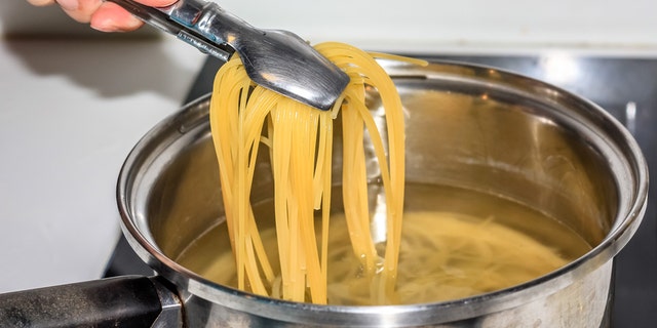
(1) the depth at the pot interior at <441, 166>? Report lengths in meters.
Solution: 0.606 m
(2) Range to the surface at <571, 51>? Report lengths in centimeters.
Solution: 73.4 cm
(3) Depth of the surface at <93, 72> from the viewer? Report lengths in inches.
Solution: 29.3 in
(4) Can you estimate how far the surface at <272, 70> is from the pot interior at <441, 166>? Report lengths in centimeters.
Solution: 13.4 cm
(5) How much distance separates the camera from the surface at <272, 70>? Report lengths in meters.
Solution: 0.496 m
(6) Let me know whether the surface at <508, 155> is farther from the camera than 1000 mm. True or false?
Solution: false
